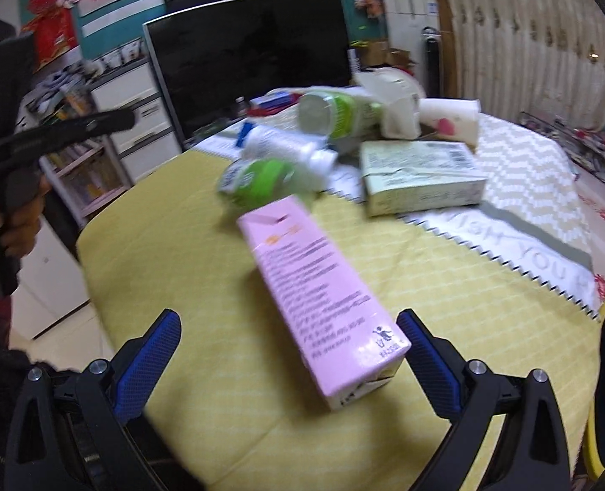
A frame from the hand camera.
Prompt: Of point column 287, row 86 and point column 173, row 370, which lies nearer to the camera?
Response: point column 173, row 370

Prompt: Length of the straight line joining point column 361, row 317 and point column 173, row 370? (Unit: inches) No need to be exact. Just the number.
Response: 5

Prompt: camera to point column 479, row 263 distance pls
(Unit: inches) No need to be exact. Just the number.
Response: 6

Prompt: How far does the camera sit from point column 231, row 148? (Unit: inches) No need to be exact. Just the number.
Response: 15

